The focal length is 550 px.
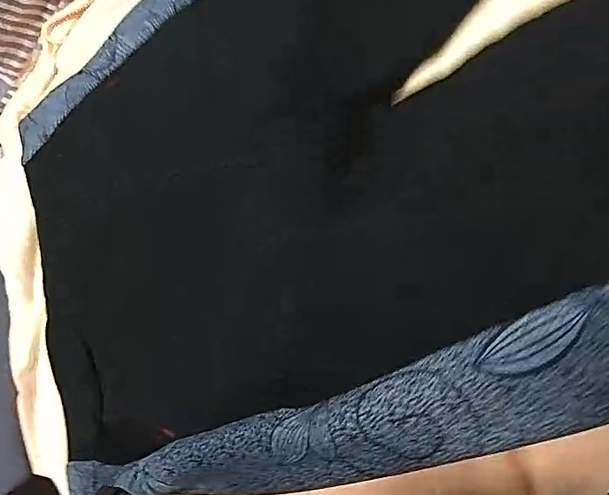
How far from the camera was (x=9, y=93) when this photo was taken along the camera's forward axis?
1.769 feet

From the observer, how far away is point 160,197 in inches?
13.53

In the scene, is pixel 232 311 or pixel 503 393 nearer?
pixel 503 393

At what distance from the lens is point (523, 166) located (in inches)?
8.24

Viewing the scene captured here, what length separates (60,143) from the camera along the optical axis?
427mm

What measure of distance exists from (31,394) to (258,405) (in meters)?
0.28

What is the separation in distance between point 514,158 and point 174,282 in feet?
0.67

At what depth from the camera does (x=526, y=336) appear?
20.3cm

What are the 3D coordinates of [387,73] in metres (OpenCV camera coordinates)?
(0.039, -0.087, 0.259)

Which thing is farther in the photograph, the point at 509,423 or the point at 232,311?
the point at 232,311

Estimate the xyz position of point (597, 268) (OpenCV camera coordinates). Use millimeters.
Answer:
(113, 5, 190)

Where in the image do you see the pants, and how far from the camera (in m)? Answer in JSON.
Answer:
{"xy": [468, 193], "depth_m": 0.221}

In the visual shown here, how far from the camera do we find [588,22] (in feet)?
0.66

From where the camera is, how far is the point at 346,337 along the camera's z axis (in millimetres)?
245

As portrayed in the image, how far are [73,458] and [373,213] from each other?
11.07 inches

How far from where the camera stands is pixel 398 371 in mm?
229

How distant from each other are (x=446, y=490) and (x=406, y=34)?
0.23 metres

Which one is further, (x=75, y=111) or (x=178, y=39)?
(x=75, y=111)
